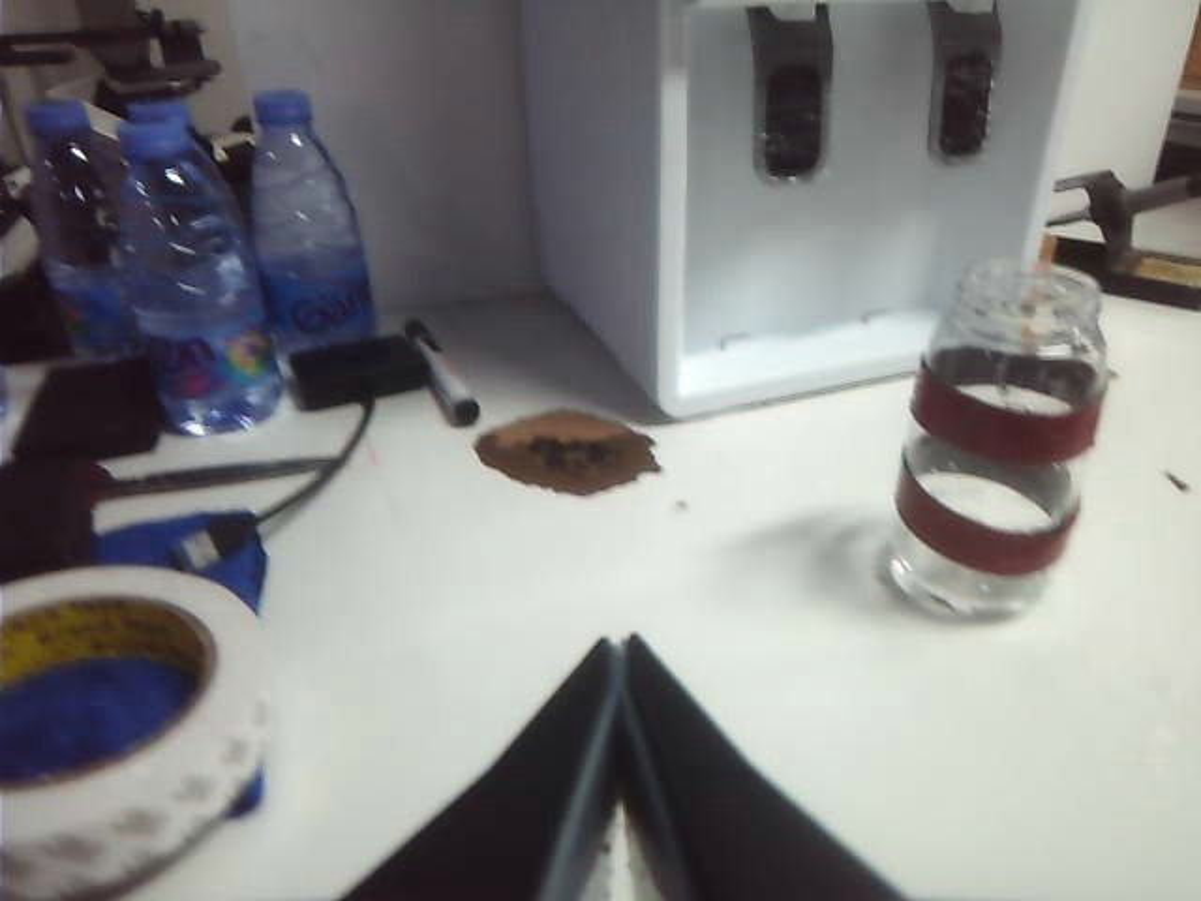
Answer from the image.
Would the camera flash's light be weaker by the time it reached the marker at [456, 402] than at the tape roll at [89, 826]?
yes
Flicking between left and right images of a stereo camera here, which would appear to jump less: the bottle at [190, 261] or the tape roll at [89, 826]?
the bottle
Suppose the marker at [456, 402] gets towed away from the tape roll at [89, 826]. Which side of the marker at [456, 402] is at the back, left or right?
left
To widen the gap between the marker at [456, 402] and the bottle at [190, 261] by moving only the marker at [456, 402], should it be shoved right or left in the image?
right
